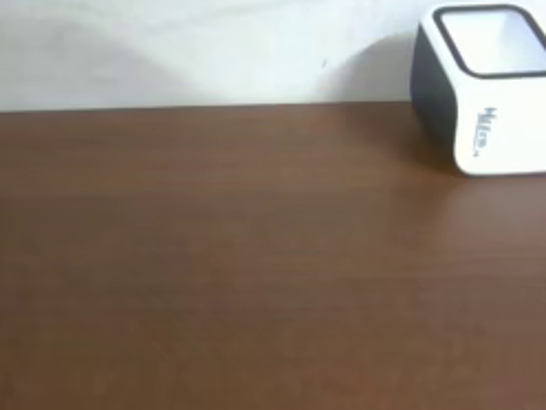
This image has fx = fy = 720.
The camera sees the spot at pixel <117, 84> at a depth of 611 millimeters.
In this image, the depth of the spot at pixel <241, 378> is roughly 346 millimeters.
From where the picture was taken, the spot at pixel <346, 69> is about 634 millimeters away.
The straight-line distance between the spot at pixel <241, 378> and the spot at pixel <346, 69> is 358 millimeters.
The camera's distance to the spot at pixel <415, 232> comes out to 469 millimeters.
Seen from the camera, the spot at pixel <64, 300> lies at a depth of 385 millimeters.
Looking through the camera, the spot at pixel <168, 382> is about 340 millimeters away.
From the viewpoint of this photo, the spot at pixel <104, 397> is 327 millimeters away.
